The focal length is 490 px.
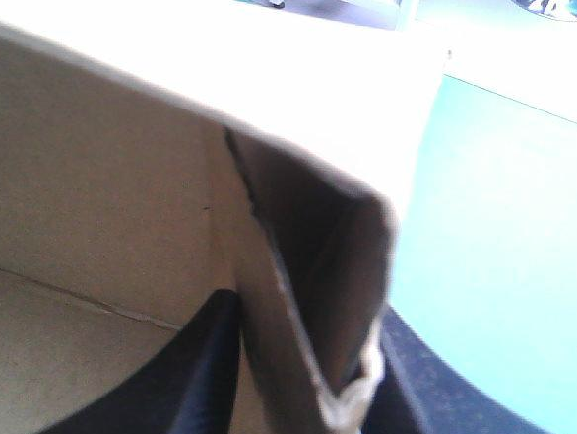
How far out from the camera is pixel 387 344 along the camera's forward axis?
0.093 m

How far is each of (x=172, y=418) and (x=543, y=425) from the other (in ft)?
0.826

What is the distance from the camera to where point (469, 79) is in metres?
0.448

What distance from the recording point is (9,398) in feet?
0.772

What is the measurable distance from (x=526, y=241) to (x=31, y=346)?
0.306 meters

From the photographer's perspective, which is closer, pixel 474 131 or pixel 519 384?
pixel 519 384

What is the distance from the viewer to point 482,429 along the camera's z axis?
0.067 meters

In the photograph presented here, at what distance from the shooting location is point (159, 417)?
0.225 feet

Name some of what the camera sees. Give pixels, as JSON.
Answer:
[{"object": "box", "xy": [312, 280]}]

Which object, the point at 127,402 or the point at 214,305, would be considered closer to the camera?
the point at 127,402

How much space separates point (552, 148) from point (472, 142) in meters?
0.068

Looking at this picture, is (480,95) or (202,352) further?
(480,95)

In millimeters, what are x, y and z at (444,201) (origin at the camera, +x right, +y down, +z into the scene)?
(112, -11, 348)

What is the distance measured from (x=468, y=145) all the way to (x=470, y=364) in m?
0.186

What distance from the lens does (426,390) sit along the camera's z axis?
78 mm

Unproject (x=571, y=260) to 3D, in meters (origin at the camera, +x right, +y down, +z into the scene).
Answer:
(0.188, 0.029, 0.326)

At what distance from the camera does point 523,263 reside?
320 mm

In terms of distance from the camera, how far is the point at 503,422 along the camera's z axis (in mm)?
70
